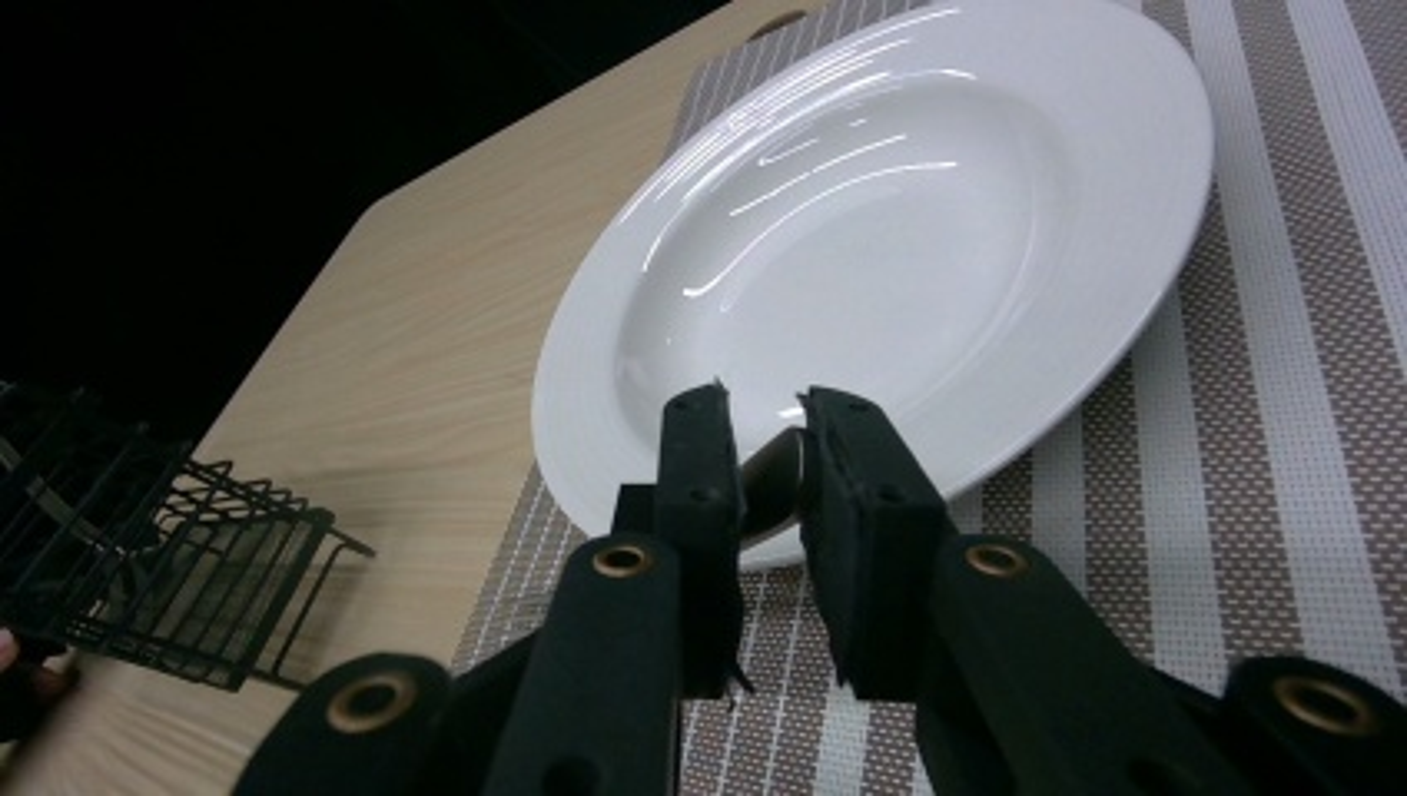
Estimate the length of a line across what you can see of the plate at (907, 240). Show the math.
Real span ≈ 19.8 cm
Edges: (565, 512), (1181, 50)
Span in pixels = √((1181 − 565)² + (512 − 50)²) = 770 px
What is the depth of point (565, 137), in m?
0.526
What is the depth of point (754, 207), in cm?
28.4
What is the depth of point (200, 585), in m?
0.442
